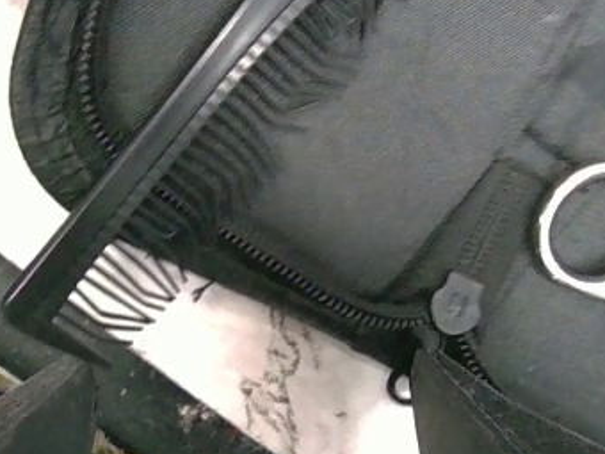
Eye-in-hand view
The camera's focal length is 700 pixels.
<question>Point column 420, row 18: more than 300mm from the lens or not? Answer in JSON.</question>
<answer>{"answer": false}</answer>
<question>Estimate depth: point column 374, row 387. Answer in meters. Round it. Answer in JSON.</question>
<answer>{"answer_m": 0.16}</answer>
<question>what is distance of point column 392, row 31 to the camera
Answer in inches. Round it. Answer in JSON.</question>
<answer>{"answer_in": 6}</answer>
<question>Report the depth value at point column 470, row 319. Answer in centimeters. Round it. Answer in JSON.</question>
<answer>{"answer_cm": 15}</answer>
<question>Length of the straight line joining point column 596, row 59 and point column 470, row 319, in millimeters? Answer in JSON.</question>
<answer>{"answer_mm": 59}</answer>
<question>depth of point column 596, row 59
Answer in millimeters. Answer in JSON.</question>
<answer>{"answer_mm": 147}</answer>
